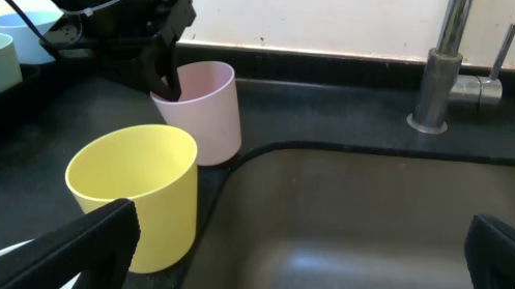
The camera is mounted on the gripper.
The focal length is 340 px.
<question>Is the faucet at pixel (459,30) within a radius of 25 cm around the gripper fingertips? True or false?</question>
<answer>False</answer>
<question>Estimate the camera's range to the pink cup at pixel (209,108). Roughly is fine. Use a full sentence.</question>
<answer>Along the camera's viewing axis, the pink cup at pixel (209,108) is 29 cm out.</answer>
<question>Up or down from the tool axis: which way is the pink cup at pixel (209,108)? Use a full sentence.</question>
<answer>In gripper coordinates, pointing straight at the pink cup at pixel (209,108) requires the gripper to move down.</answer>
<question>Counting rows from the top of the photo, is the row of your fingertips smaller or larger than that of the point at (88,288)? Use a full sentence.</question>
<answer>The row number is smaller for the fingertips.</answer>
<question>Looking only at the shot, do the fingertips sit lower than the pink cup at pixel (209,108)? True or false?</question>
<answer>True.</answer>
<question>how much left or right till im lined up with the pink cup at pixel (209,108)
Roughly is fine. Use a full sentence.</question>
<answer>Compared with the fingertips, the pink cup at pixel (209,108) sits off to the side by 8 cm left.</answer>
